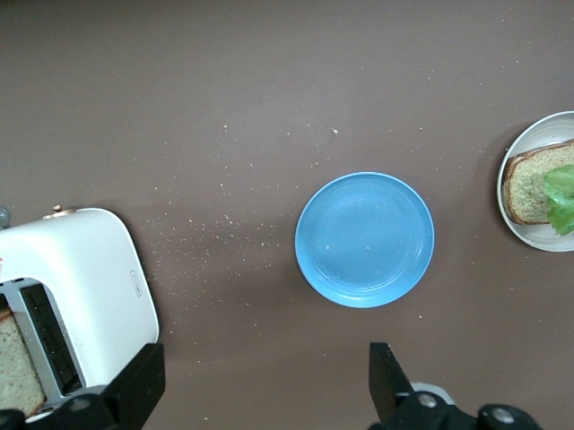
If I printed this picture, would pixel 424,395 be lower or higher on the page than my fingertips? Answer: lower
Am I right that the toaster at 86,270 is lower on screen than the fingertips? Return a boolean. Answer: false
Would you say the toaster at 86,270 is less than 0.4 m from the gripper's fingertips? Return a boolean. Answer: true
